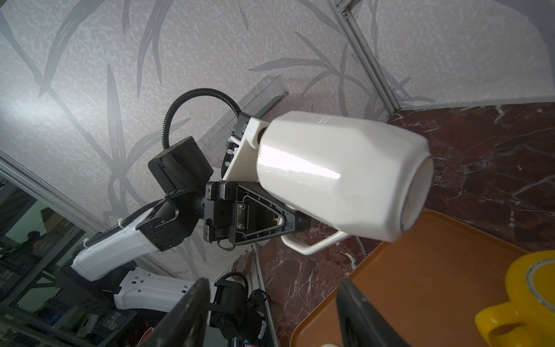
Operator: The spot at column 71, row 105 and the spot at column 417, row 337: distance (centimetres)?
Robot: 92.4
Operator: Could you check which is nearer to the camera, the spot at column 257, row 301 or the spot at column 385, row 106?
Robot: spot at column 257, row 301
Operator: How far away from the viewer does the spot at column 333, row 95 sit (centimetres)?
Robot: 71.1
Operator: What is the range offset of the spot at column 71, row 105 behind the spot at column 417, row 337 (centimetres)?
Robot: 27.7
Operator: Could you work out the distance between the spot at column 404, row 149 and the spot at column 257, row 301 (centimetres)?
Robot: 54.7
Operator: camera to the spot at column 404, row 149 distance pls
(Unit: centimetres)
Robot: 10.7
